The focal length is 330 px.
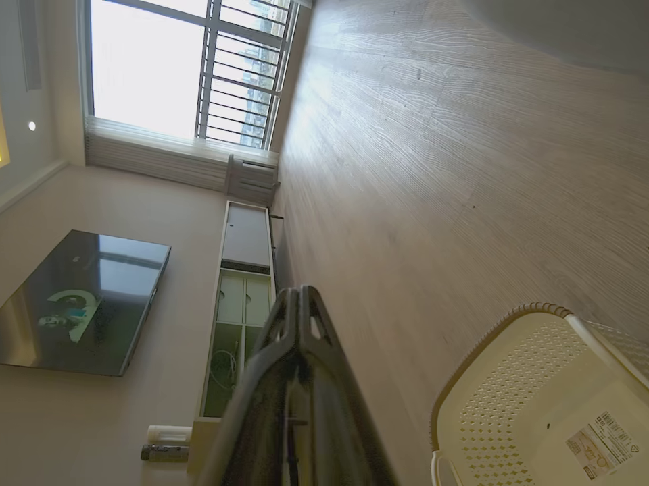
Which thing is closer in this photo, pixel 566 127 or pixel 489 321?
pixel 566 127

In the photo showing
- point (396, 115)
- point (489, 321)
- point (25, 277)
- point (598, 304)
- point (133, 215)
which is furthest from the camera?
point (133, 215)

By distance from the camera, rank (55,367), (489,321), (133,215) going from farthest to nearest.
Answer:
(133,215)
(55,367)
(489,321)

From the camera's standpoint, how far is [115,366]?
1556 millimetres

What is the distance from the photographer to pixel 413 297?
90.8 cm

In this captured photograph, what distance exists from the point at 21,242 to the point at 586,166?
3.105 metres

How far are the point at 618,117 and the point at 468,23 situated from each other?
49.8cm

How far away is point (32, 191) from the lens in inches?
110.03

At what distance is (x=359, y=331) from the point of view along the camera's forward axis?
1191 millimetres

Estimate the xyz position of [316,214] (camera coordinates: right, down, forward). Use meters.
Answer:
(-0.047, -0.162, 1.940)

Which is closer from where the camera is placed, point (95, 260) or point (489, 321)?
point (489, 321)

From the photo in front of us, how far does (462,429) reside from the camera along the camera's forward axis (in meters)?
0.494

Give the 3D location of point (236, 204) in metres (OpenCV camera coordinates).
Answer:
(-0.740, -0.321, 2.765)

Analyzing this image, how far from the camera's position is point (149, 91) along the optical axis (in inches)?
136.66

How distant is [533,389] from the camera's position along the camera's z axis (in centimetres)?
46.0

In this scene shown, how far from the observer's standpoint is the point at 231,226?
7.923 feet

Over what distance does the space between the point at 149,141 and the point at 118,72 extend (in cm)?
79.2

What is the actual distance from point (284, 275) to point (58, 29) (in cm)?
310.1

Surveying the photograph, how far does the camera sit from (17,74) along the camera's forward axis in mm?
2571

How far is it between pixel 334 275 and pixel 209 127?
3.003 metres

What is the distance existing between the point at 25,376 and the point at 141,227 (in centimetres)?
152.3

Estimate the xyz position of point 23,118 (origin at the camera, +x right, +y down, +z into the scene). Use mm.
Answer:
(-2726, -1137, 2741)
